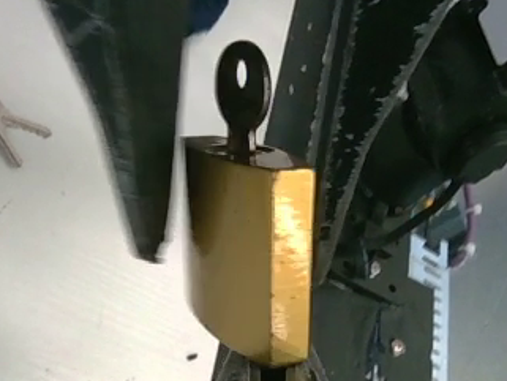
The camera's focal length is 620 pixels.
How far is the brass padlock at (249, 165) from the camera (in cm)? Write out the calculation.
Physical size ≈ 6.1 cm
Opposite edges: (246, 41), (256, 360)
Size in the image = √((256 − 246)² + (360 − 41)²) = 319 px
Depth = focal length × physical size / size in the image = 620 × 6.1 / 319 = 11.9 cm
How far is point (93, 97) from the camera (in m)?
0.109
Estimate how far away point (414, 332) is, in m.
0.429
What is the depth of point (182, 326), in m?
0.336
